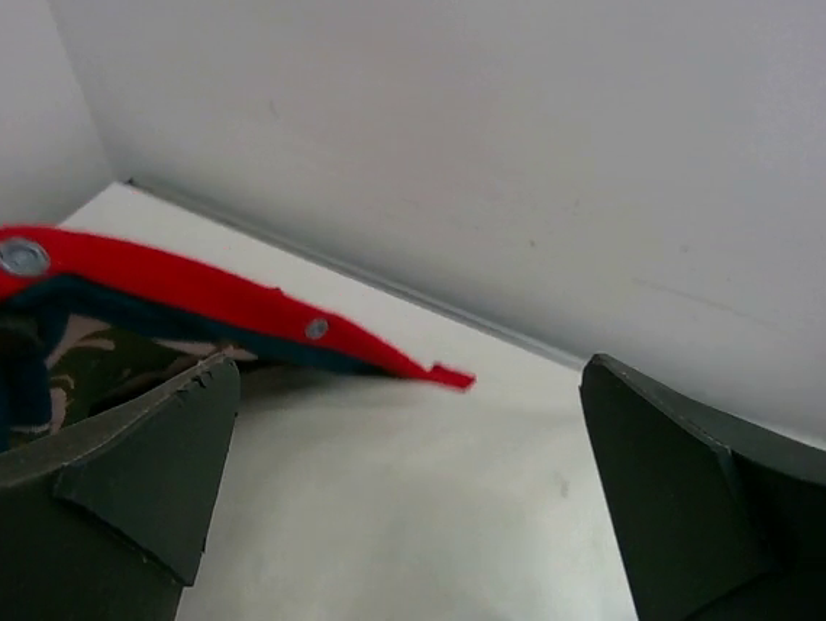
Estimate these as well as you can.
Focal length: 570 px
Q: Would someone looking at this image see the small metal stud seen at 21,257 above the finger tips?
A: Yes
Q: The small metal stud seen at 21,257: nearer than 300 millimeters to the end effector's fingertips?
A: Yes
